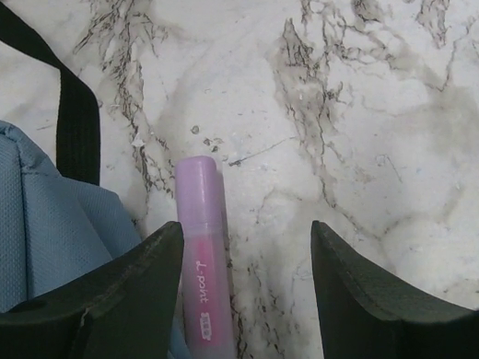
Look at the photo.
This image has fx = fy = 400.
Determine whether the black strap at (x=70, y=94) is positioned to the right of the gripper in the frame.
no
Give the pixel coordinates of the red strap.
I can't answer that: there isn't a red strap in the photo.
